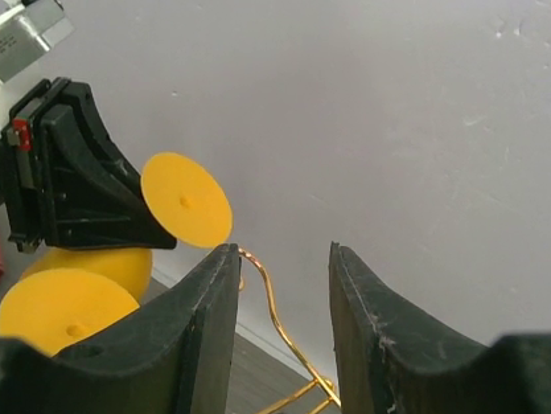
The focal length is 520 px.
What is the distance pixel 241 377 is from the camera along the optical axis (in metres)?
0.62

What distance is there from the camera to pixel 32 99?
12.48 inches

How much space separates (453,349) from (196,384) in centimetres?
4.0

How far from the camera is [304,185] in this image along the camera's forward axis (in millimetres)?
571

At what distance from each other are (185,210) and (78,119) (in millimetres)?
91

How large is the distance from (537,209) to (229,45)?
345 millimetres

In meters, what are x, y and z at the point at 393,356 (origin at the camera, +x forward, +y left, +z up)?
(0.070, -0.016, -0.020)

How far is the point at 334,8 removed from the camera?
476 mm

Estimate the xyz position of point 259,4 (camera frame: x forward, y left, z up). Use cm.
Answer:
(50.0, 1.5, 19.7)

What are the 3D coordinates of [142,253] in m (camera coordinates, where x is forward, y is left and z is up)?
(0.393, 0.100, -0.034)

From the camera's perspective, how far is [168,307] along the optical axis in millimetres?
98

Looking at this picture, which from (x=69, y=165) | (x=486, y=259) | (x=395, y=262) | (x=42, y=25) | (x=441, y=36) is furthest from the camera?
(x=395, y=262)

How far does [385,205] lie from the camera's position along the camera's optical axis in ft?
1.79

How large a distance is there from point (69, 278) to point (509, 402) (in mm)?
290

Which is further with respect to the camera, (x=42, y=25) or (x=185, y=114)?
(x=185, y=114)

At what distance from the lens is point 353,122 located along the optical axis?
51.9 centimetres

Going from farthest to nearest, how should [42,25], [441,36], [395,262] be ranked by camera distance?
[395,262]
[441,36]
[42,25]

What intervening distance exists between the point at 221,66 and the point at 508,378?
0.54 meters

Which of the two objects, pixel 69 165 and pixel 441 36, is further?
pixel 441 36

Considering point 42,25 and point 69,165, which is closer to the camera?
point 42,25

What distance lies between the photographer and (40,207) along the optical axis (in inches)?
13.14

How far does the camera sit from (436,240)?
54.2 centimetres

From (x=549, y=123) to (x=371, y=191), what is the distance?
7.07 inches
